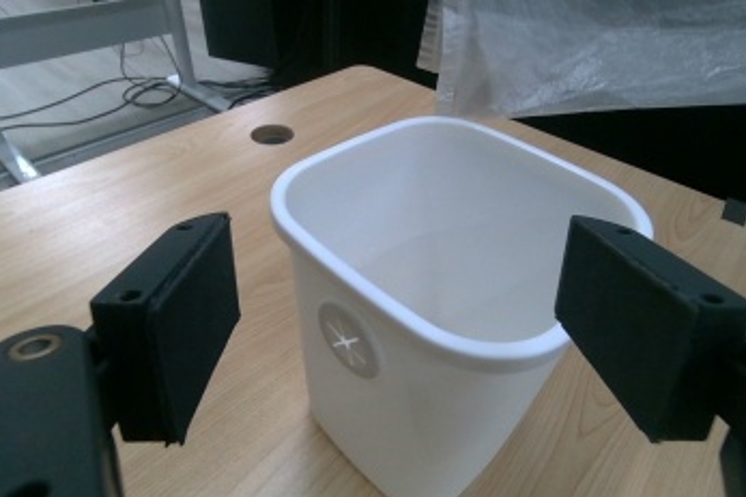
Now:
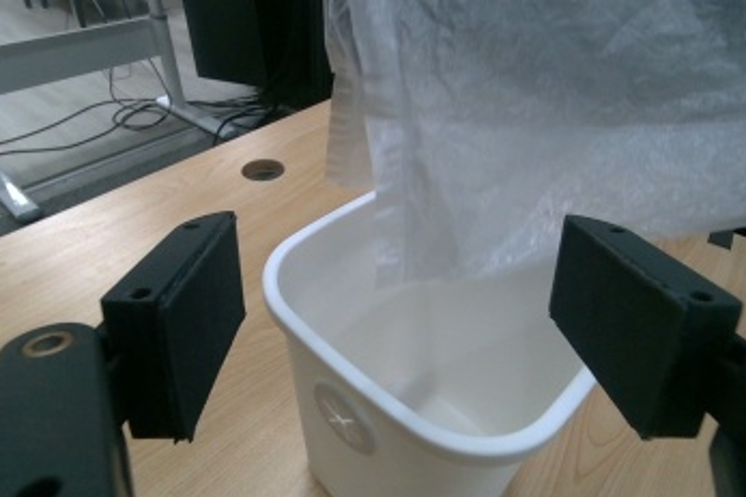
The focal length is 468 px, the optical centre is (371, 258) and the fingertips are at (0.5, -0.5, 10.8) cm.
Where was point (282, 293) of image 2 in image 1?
[291, 211]
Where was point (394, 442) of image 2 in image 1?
[400, 354]
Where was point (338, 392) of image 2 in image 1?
[344, 309]
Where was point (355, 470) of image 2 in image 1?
[357, 400]
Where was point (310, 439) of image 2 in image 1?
[312, 381]
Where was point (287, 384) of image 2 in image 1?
[291, 334]
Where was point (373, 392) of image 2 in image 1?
[380, 298]
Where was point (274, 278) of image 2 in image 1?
[282, 195]
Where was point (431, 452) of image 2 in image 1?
[438, 356]
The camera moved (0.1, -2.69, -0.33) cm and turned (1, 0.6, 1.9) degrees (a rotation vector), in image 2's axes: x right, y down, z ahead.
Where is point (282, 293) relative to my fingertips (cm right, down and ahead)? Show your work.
Same point in image 1: (291, 211)
Lens distortion: small
Without the rotation = (291, 211) rotated by (-1, -0.6, -1.9) degrees = (285, 222)
Disparity in y = 222 - 293 = -71 px
Pixels from centre = 222 - 258 = -36 px
Depth = (focal length · move down - pixels from centre · move ahead) / disparity = (468 · (-2.69) - (-36) · (-0.33)) / (-71) = (-1258.92 - 11.88) / (-71) = -1270.8 / (-71) = 17.9 cm
Right of the camera = (x - centre x) · depth / focal length = (282 - 371) · 17.9 / 468 = -3.4 cm
Down from the camera = (y - centre y) · depth / focal length = (293 - 258) · 17.9 / 468 = 1.3 cm
Offset = (right, down, depth) - fingertips = (-3.4, 1.3, 17.9) - (0.5, -0.5, 10.8) = (-3.9, 1.8, 7.1) cm
Would the fingertips close on that exact spot? no
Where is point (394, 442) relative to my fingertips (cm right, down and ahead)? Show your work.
Same point in image 1: (400, 354)
Lens distortion: small
Without the rotation = (400, 354) rotated by (-1, -0.6, -1.9) degrees = (398, 362)
Disparity in y = 362 - 442 = -80 px
Pixels from centre = 362 - 258 = 104 px
Depth = (focal length · move down - pixels from centre · move ahead) / disparity = (468 · (-2.69) - 104 · (-0.33)) / (-80) = (-1258.92 - (-34.32)) / (-80) = -1224.6 / (-80) = 15.3 cm
Right of the camera = (x - centre x) · depth / focal length = (394 - 371) · 15.3 / 468 = 0.8 cm
Down from the camera = (y - centre y) · depth / focal length = (442 - 258) · 15.3 / 468 = 6.0 cm
Offset = (right, down, depth) - fingertips = (0.8, 6.0, 15.3) - (0.5, -0.5, 10.8) = (0.3, 6.5, 4.5) cm
Would the fingertips close on that exact spot? no
